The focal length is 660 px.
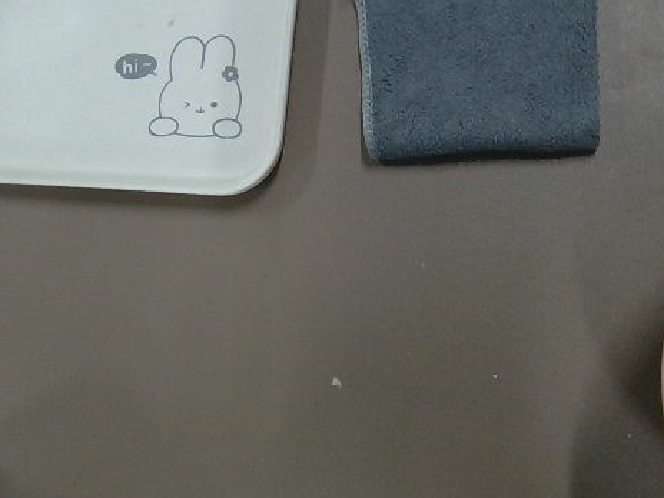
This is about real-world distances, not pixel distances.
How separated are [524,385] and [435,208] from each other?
103mm

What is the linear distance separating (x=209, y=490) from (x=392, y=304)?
0.475 feet

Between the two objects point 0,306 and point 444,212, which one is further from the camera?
point 0,306

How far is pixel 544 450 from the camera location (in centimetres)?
33.0

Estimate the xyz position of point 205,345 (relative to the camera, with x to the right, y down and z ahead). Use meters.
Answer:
(-0.072, 0.055, 0.382)

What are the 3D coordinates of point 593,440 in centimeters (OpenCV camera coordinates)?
(12.9, 9.4, 32.5)

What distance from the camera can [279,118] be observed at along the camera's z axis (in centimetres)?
37.9

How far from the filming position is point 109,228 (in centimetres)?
40.5

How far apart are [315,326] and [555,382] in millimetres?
129

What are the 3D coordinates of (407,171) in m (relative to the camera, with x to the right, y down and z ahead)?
(0.042, -0.043, 0.363)

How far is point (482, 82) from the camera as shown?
1.139ft

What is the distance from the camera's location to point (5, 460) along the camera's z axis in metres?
0.405

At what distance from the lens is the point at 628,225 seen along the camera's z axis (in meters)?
0.331

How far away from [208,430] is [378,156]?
0.589 ft

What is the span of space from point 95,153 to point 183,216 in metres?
0.073

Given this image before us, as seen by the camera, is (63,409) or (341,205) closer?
(341,205)

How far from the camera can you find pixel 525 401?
335 millimetres

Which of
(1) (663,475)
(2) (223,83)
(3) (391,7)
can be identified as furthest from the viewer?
(2) (223,83)

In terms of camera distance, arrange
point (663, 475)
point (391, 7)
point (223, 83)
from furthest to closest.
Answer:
point (223, 83)
point (391, 7)
point (663, 475)

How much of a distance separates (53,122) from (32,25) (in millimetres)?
70

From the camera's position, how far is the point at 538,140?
337mm

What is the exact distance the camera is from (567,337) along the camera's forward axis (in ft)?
1.093

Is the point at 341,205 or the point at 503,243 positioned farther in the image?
the point at 341,205
